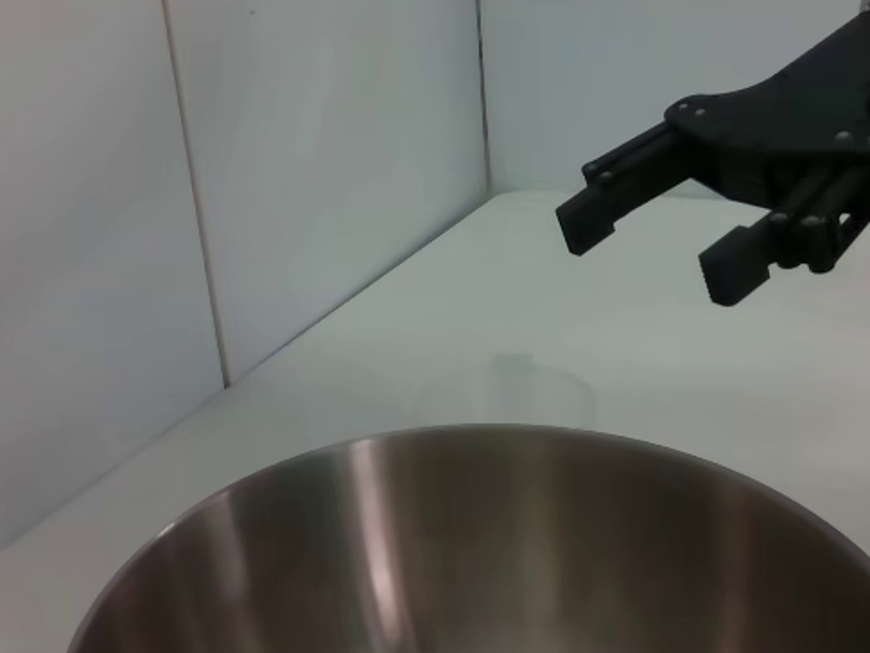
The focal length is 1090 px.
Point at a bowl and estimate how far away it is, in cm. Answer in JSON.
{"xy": [449, 560], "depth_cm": 38.2}
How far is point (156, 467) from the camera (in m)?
0.570
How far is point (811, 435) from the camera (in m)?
0.520
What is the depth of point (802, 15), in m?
0.770
